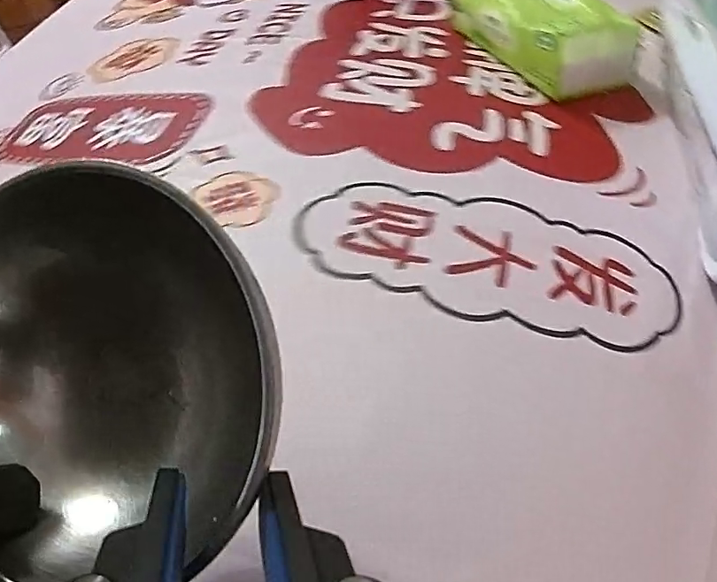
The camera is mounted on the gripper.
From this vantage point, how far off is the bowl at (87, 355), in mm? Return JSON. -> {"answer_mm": 147}
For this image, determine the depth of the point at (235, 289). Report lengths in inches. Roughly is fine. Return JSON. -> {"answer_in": 5}
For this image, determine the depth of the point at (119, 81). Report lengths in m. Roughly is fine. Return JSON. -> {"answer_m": 0.44}
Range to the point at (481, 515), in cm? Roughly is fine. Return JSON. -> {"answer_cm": 21}
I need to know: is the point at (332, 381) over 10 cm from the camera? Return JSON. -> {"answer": true}
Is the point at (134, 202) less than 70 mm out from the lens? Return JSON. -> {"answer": false}
